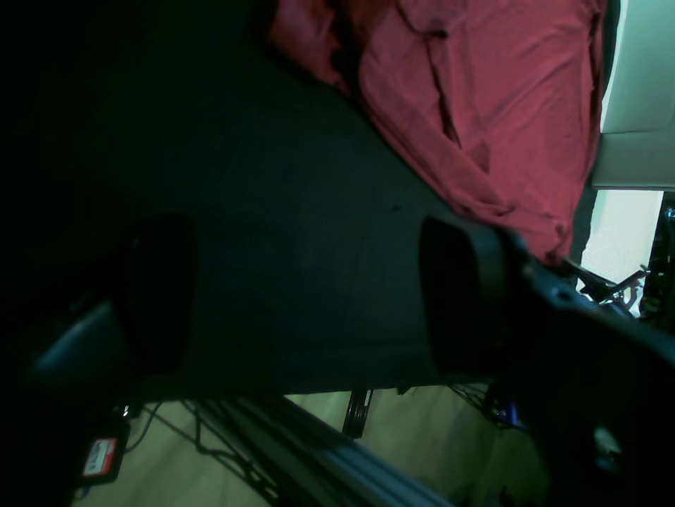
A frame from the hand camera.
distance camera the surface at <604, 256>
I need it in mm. 994 mm
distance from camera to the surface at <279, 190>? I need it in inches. 9.5 in
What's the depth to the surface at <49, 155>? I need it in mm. 149 mm
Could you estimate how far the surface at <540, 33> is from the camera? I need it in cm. 49.2 cm
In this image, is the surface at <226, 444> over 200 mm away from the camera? yes
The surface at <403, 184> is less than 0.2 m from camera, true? no
